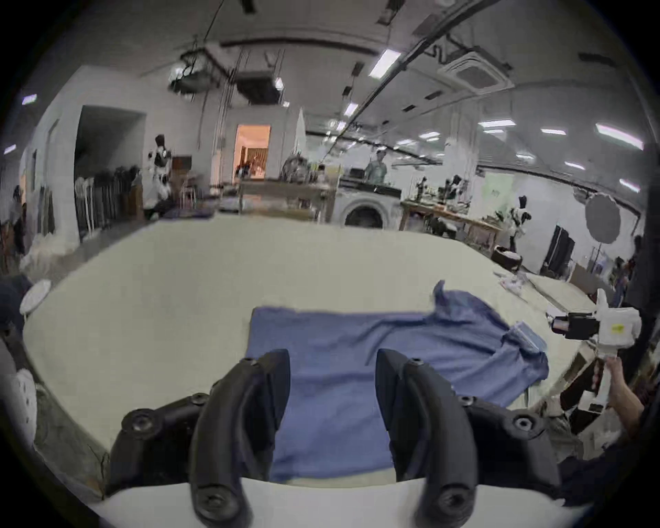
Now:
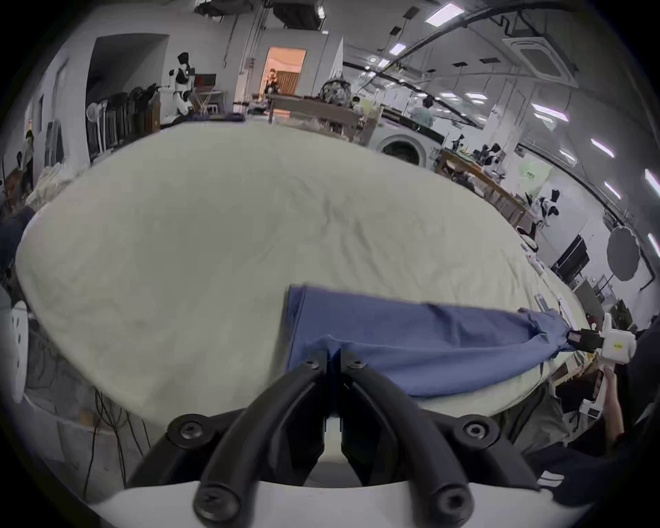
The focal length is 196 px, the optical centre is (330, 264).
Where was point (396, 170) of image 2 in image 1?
[351, 244]
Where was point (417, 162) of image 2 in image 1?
[380, 224]
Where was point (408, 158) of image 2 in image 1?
[372, 223]
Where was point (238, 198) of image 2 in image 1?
[199, 312]
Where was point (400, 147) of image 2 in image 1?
[364, 210]
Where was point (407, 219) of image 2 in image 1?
[352, 301]
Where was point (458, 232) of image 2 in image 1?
[412, 295]
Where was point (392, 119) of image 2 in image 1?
[349, 186]
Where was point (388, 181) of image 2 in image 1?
[340, 261]
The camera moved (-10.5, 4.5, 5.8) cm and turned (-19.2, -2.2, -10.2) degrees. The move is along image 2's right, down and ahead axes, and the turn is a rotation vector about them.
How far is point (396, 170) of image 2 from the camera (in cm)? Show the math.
Same point in image 1: (351, 244)
Lens distortion: too large to triangulate
Depth by eye ≈ 71.7 cm
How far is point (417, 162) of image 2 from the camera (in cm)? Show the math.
Same point in image 1: (380, 224)
Lens distortion: too large to triangulate
Depth by eye ≈ 144.6 cm
